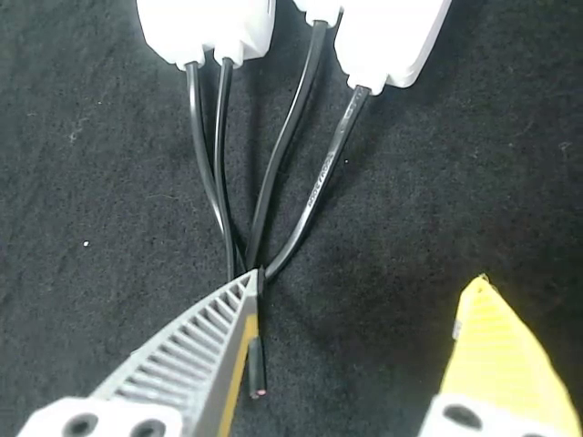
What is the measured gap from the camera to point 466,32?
0.147 meters

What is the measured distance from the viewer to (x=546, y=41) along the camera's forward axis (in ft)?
0.455

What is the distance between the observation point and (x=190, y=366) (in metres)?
0.090

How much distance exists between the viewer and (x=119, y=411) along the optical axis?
0.243 ft

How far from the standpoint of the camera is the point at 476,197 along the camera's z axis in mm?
137

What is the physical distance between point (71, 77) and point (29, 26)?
46 mm

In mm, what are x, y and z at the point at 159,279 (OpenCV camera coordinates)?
(-50, 27, 170)

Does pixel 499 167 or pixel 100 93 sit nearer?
pixel 499 167

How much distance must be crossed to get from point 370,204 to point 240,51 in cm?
7.5

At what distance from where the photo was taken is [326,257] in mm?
150

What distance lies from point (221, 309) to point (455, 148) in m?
0.095

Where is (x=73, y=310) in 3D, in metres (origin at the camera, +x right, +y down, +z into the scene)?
(-0.090, 0.042, 0.180)

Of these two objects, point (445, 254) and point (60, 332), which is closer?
point (445, 254)

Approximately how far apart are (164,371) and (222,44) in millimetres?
118

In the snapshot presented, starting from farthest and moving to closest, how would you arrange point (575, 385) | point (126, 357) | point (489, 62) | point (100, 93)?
1. point (100, 93)
2. point (126, 357)
3. point (489, 62)
4. point (575, 385)

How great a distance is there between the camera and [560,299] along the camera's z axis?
0.412ft

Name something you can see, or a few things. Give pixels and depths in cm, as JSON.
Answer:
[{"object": "socket leads", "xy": [276, 159], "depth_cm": 15.8}]

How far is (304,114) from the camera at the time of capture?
6.36 inches
